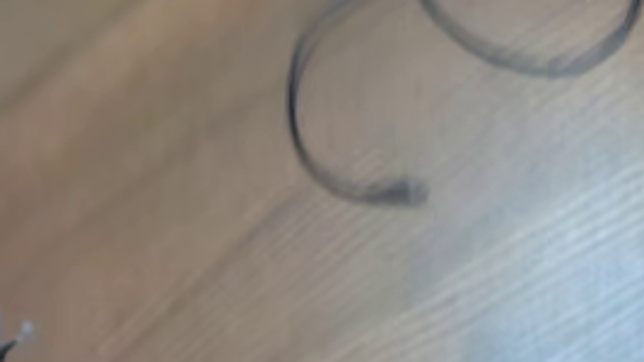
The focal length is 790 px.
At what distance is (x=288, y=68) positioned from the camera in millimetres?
645

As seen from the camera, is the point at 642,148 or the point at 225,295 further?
the point at 225,295

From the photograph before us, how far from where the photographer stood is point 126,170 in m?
0.702

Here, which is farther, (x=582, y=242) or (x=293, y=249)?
(x=293, y=249)

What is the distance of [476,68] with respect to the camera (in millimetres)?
568

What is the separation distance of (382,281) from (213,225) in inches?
6.09

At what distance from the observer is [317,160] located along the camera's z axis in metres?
0.616

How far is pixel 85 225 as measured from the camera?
0.711m

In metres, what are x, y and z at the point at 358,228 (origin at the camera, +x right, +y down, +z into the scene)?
(0.028, 0.033, 0.589)

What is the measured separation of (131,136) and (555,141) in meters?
0.373

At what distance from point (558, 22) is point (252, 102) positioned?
0.257 metres

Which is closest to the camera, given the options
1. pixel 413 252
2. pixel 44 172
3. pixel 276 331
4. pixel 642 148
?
pixel 642 148

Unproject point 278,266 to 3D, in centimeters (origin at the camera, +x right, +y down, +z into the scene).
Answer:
(-3.1, 6.3, 61.4)

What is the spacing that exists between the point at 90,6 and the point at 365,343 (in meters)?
0.394

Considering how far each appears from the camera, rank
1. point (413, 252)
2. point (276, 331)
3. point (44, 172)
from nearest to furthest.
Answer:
point (413, 252), point (276, 331), point (44, 172)

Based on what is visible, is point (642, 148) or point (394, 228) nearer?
point (642, 148)

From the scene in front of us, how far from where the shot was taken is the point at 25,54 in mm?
740

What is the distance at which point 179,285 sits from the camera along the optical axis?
652mm

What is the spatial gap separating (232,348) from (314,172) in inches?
5.73

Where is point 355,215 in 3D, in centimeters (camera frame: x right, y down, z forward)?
(2.7, 2.5, 59.2)

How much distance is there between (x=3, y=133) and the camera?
2.567 ft

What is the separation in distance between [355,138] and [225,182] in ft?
0.391

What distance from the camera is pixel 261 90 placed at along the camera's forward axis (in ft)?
2.142
